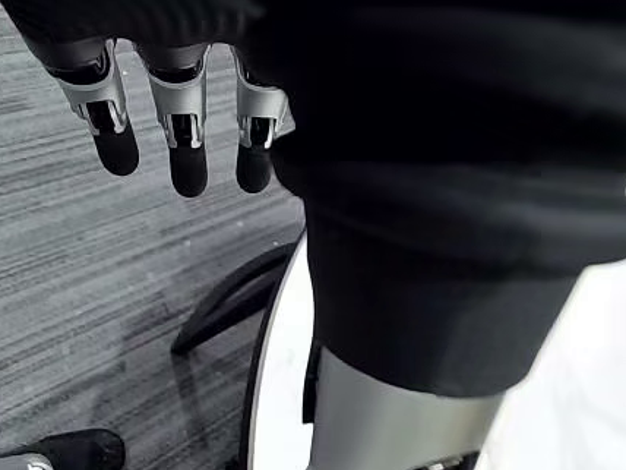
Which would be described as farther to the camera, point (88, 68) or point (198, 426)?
point (198, 426)

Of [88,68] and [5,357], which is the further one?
[5,357]

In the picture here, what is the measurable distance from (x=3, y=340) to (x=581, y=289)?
2.221ft

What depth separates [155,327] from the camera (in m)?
0.63

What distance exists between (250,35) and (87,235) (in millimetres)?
658

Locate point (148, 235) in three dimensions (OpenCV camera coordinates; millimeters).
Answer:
(-260, 0, 676)

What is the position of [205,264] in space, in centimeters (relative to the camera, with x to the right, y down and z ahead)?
(-17.6, 4.8, 70.3)

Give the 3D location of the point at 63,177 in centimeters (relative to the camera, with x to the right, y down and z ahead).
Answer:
(-37.9, -8.6, 64.4)

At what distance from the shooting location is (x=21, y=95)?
658mm

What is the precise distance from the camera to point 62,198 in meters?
0.63

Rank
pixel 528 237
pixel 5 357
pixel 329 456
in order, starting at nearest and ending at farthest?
pixel 528 237 < pixel 329 456 < pixel 5 357

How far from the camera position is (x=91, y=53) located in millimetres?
110

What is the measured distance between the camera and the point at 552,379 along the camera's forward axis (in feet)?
1.33

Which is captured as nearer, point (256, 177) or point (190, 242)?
point (256, 177)

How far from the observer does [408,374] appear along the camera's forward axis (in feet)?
0.20

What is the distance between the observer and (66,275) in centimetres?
60.0

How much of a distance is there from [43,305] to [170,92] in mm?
552

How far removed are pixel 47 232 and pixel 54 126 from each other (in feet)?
0.58

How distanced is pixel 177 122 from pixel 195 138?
10 mm

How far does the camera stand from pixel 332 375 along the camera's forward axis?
0.07m

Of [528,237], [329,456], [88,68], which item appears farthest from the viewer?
[88,68]

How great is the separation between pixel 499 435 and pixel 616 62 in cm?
37.0

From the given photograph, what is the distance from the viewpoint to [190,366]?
2.089 feet
